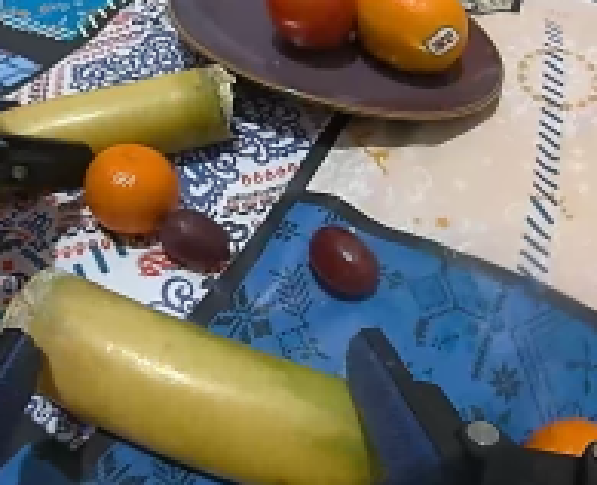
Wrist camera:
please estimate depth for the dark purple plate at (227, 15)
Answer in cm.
about 24.6 centimeters

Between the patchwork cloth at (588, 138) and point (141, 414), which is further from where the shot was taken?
the patchwork cloth at (588, 138)

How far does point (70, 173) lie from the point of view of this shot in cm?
about 16.0 centimeters

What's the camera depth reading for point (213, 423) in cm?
about 10.9 centimeters

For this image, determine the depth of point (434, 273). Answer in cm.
about 17.1 centimeters

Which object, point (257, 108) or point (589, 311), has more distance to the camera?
point (257, 108)

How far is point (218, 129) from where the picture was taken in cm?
about 18.6 centimeters

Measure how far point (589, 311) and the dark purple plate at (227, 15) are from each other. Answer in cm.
about 23.4 centimeters

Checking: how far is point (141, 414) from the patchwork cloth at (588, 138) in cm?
about 23.5 centimeters

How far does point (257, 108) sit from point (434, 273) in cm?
about 11.1 centimeters

